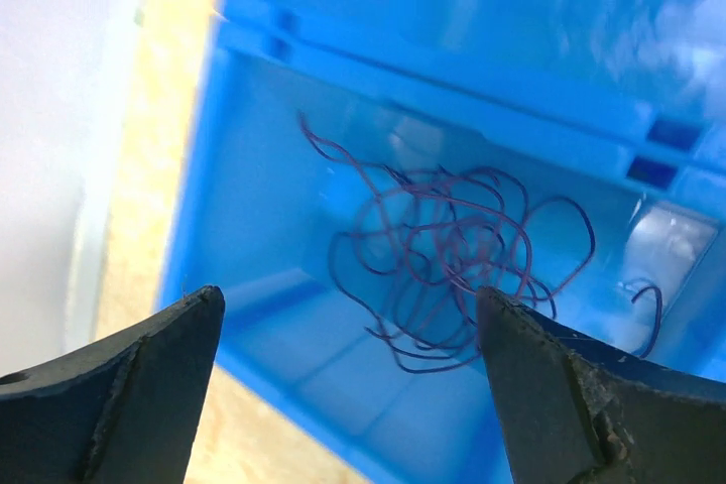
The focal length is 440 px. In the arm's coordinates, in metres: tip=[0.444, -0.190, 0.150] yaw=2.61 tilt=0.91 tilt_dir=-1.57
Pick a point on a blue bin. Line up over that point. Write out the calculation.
Blue bin: pixel (675, 206)
Going straight down, the gripper lands at: (467, 252)
Gap right in the image: about 0.091 m
Gap up in the image: about 0.034 m
Image right, in the arm's axes = (cos(yaw), sin(yaw)) = (cos(2.61), sin(2.61)) = (-0.862, 0.507)
Image up, in the arm's axes = (-sin(yaw), cos(yaw)) = (-0.507, -0.862)
Move = gap right * image right + gap up * image up = 0.091 * (-0.862, 0.507) + 0.034 * (-0.507, -0.862) = (-0.096, 0.017) m
New position = tip + move = (0.444, -0.190) + (-0.096, 0.017) = (0.348, -0.173) m
Distance to move = sqrt((-0.096)^2 + 0.017^2) = 0.097 m
Lined up before moving (within 0.02 m)? 0.097 >= 0.02, so no
